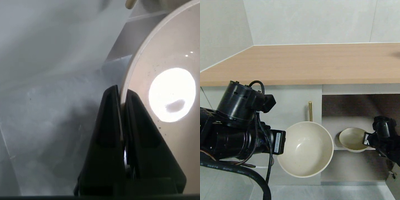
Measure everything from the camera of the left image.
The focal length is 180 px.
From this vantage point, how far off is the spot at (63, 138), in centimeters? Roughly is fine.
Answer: It's about 75cm away.
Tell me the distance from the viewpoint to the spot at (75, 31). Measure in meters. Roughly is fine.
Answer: That's 0.28m.
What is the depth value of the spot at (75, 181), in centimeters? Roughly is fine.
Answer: I'd estimate 75cm.
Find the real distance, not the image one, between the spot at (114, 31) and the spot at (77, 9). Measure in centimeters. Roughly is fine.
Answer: Roughly 13cm.
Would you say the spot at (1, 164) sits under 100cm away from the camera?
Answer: Yes.
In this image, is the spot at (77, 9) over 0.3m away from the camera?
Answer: No.
